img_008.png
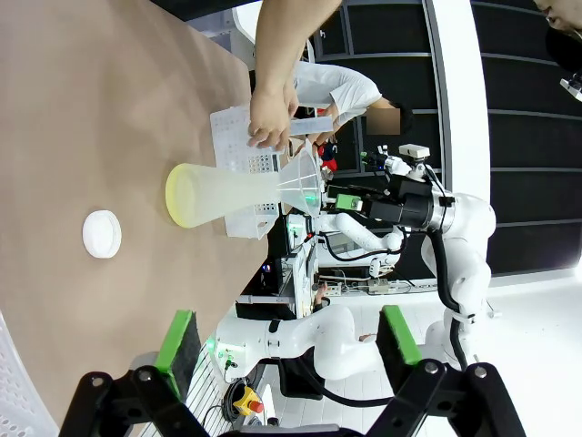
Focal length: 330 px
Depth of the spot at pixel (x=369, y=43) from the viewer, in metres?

3.90 meters

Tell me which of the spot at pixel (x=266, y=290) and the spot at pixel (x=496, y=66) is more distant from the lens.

The spot at pixel (x=496, y=66)

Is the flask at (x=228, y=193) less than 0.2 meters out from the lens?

No

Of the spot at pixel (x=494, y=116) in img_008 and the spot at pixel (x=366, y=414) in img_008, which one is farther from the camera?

The spot at pixel (x=494, y=116) in img_008

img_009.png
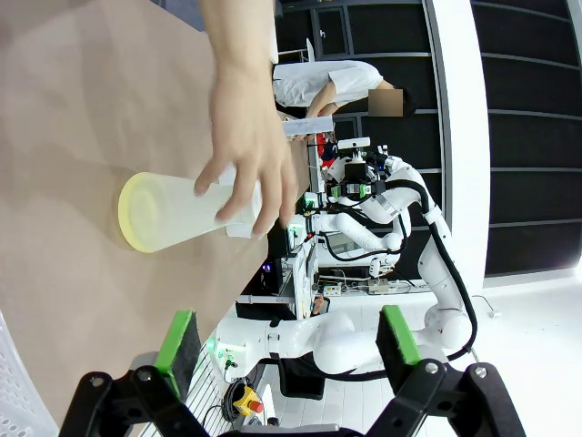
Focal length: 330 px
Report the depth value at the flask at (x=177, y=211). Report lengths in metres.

0.47 meters

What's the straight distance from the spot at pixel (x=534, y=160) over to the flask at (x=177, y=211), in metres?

5.16 meters

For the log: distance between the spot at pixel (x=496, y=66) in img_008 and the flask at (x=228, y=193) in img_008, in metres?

4.79 meters

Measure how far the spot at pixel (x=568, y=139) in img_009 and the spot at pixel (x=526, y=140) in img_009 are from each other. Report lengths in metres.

0.88 meters

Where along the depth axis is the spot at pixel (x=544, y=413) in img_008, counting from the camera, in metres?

2.16 meters

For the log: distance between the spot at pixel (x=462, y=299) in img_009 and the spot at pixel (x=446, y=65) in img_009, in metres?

4.08 meters

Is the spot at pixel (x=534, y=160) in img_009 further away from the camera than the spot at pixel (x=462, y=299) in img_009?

Yes

